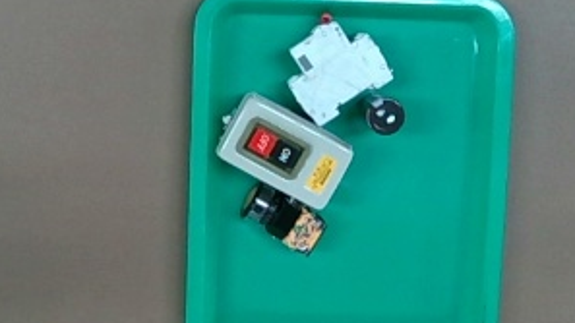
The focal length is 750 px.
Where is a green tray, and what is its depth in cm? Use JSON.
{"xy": [403, 271], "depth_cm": 65.1}
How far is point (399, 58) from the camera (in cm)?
63.6
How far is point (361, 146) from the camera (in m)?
0.643
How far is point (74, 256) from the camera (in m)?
0.648
